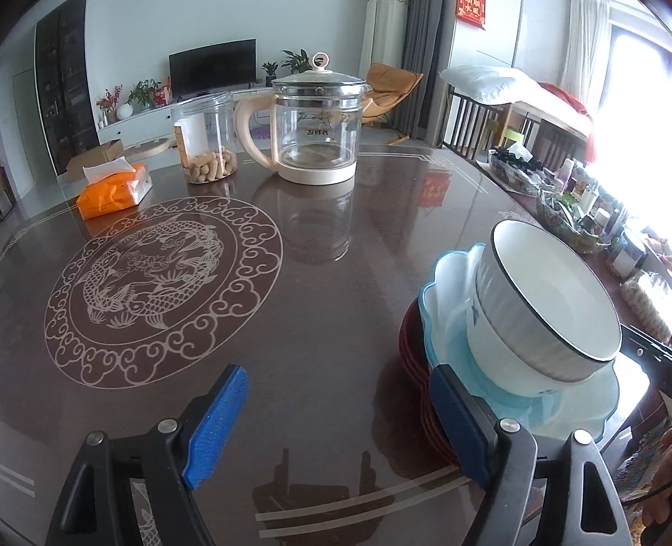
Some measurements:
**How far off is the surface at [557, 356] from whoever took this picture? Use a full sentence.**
In camera coordinates, the surface at [557, 356] has a depth of 3.8in.

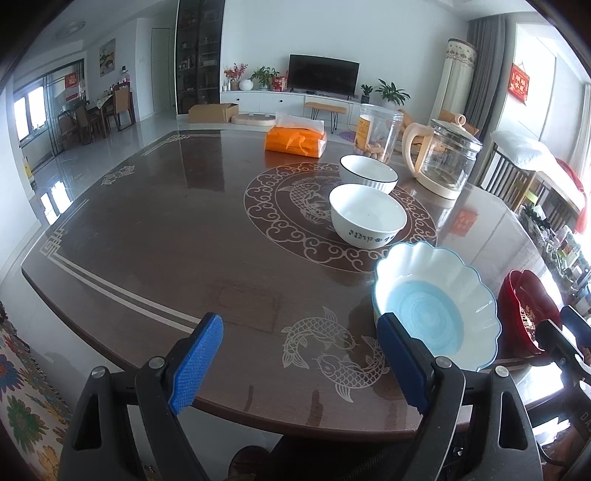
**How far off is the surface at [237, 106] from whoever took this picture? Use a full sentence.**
In camera coordinates, the surface at [237, 106] has a depth of 96.6in.

